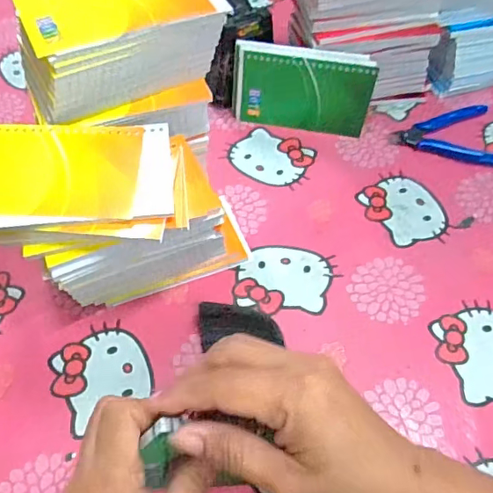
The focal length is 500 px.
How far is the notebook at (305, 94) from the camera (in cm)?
51.3
